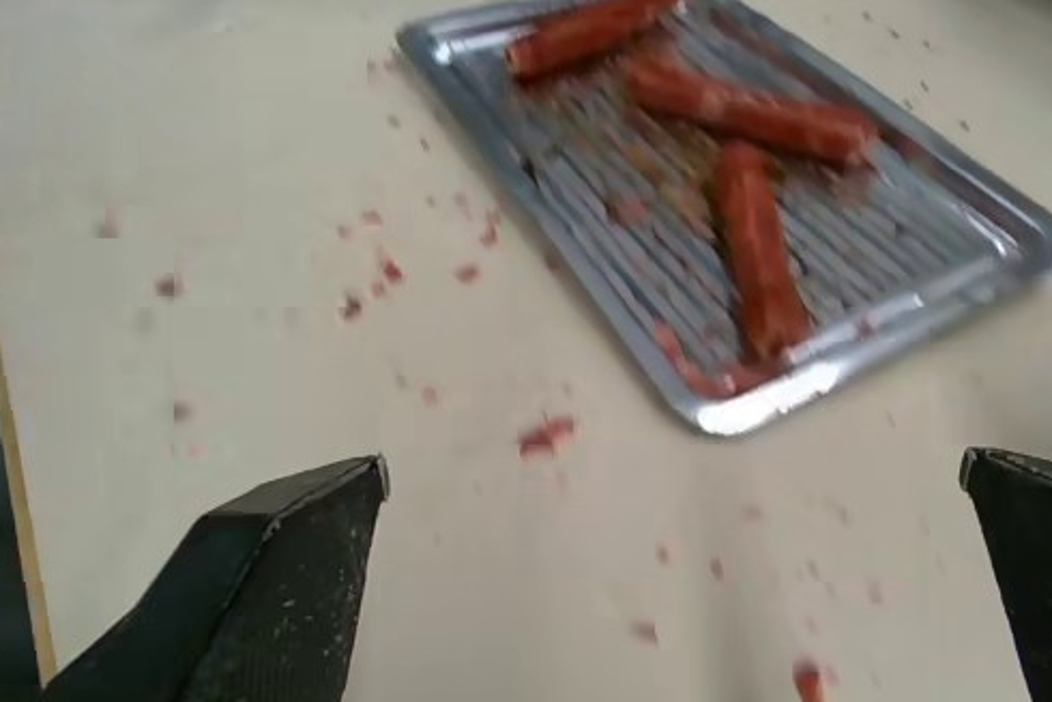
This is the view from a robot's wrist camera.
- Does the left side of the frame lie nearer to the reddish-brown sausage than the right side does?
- no
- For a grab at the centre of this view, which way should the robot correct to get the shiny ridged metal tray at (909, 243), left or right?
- right
